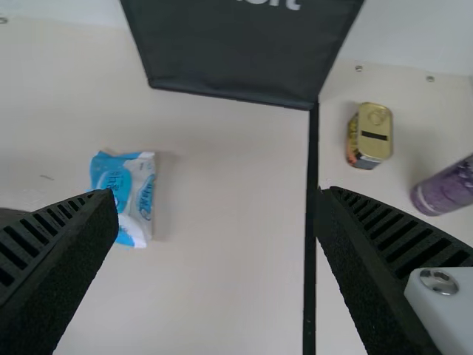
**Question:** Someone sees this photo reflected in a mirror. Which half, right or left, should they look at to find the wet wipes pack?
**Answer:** right

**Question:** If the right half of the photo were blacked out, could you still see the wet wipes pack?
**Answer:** yes

